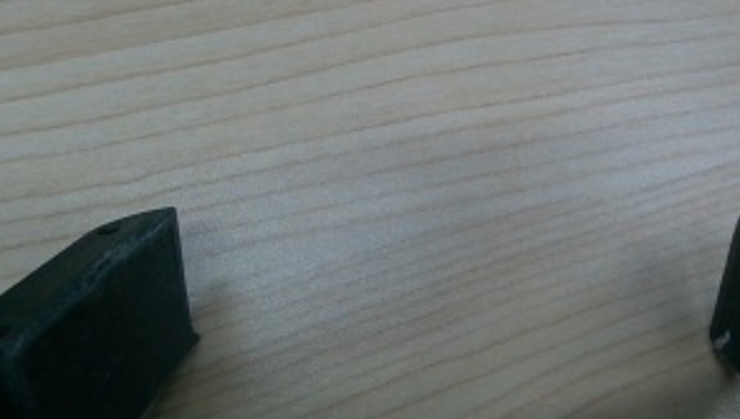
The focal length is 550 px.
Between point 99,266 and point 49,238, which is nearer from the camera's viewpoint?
point 99,266

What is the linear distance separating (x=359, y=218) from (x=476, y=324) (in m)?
0.031

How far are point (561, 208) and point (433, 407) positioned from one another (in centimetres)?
4.7

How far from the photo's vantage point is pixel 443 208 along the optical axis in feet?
0.362

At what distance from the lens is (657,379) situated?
0.094 m

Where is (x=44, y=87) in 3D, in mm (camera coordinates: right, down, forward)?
(-73, -28, 127)

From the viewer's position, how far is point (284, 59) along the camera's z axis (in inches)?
5.04

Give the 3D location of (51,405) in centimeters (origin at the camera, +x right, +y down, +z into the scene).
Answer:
(-3.5, 2.2, 6.2)

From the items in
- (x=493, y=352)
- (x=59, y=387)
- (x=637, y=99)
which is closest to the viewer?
(x=59, y=387)

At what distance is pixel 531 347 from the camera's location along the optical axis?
9.8 centimetres

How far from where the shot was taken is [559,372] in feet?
0.314

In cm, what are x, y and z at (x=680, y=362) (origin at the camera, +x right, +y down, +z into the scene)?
(5.6, 2.8, 9.5)

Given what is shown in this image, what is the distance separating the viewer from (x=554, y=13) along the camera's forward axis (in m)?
0.131

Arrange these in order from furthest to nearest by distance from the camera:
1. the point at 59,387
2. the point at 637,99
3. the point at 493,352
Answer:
the point at 637,99 → the point at 493,352 → the point at 59,387

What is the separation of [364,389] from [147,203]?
2.28 inches

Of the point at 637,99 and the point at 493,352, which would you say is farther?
the point at 637,99

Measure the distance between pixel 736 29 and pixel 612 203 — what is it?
0.060m

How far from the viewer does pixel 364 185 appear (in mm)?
113

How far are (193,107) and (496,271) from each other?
7.4 cm

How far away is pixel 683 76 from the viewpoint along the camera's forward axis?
4.79 inches

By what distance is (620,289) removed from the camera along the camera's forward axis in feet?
0.333

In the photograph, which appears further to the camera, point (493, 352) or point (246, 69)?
point (246, 69)

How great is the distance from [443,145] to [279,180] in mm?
35
